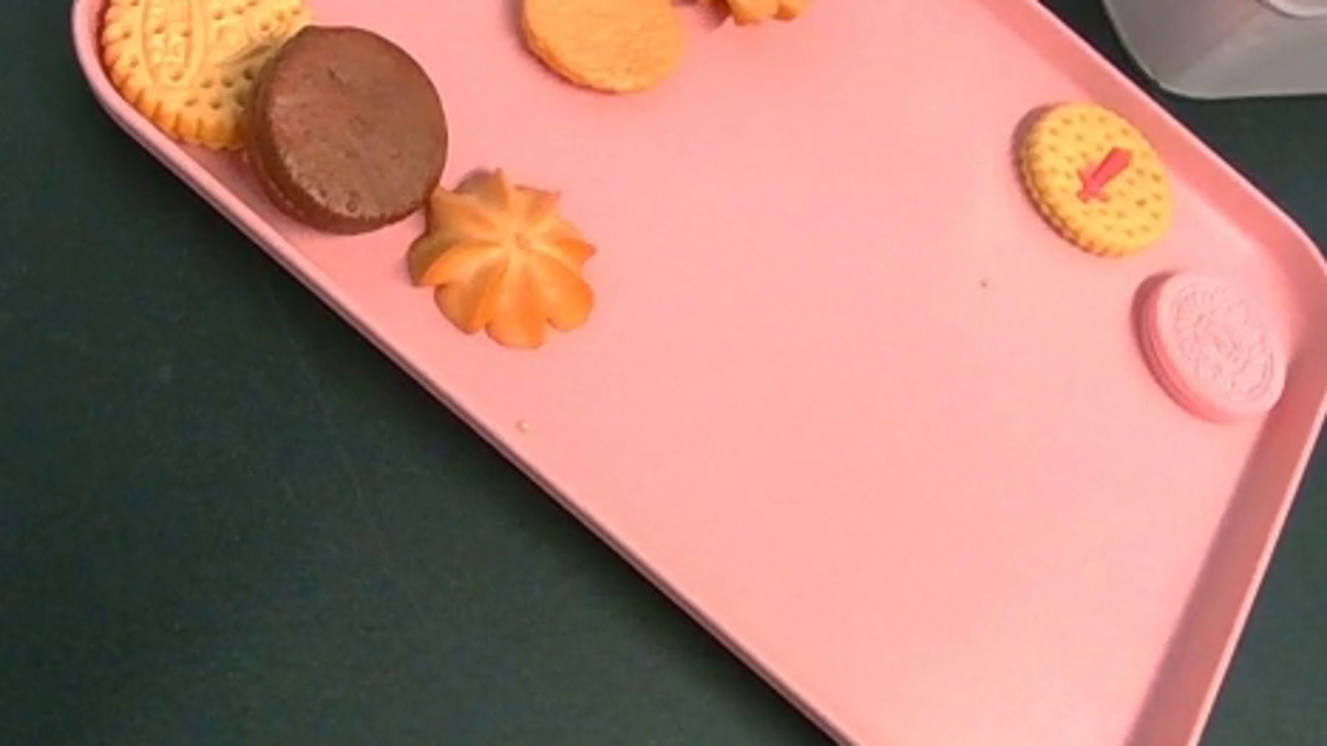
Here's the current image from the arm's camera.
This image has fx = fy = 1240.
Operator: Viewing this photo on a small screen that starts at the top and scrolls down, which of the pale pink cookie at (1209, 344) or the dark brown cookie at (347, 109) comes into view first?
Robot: The dark brown cookie.
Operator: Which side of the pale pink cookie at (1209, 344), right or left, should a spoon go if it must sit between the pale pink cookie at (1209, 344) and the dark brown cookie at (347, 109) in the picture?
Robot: Left.
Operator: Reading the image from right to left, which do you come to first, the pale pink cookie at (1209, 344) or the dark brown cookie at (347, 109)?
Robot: The pale pink cookie.
